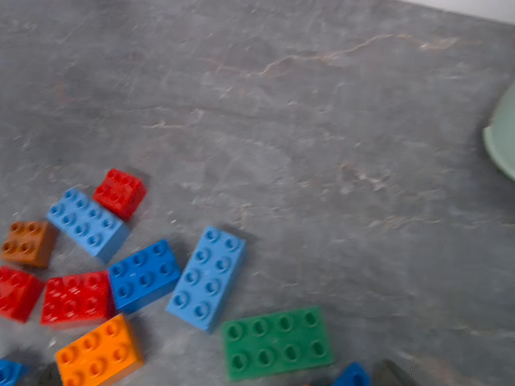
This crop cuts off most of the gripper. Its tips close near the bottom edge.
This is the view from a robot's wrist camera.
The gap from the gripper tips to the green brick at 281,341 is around 12.4 cm.
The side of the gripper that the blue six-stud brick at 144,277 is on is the left.
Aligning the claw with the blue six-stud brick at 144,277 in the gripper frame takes 5.2 cm to the left and 7.3 cm down.
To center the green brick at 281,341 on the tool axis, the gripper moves 4.0 cm to the right and 8.3 cm down.
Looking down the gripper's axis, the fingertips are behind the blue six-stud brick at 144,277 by 12.7 cm.
